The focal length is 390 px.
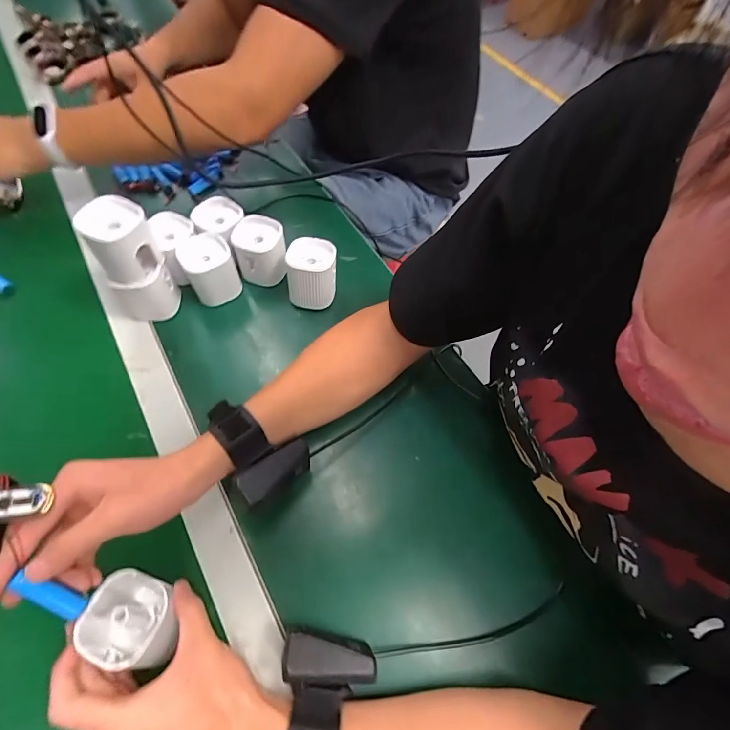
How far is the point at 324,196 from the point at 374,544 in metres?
0.489

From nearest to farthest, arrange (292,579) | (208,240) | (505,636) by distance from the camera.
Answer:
(505,636), (292,579), (208,240)

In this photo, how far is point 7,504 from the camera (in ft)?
0.811

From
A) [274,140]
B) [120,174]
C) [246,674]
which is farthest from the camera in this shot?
[274,140]

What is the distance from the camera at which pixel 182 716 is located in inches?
9.88

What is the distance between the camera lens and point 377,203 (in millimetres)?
730

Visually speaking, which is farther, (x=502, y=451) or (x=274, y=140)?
(x=274, y=140)

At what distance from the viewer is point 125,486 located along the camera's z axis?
0.894 feet

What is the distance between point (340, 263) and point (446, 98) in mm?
432

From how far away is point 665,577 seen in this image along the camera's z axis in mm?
233

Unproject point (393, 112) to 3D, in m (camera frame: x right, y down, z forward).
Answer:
(0.049, -0.430, 0.657)

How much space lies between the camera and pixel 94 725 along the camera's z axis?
0.786 feet

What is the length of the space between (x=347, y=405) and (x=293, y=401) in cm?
5.5

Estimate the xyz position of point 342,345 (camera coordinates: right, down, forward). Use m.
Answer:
(-0.022, -0.019, 0.376)

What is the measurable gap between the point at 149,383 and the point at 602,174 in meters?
0.449

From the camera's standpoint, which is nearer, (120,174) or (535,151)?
(535,151)

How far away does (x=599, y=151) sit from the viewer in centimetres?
20.6

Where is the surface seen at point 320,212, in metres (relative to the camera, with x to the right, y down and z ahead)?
(-0.066, -0.226, 0.572)

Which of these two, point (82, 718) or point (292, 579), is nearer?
point (82, 718)

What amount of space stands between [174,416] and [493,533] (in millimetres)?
362

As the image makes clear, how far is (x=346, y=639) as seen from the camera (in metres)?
0.308

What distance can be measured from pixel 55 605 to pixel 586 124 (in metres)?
0.437

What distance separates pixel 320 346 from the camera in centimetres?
37.9
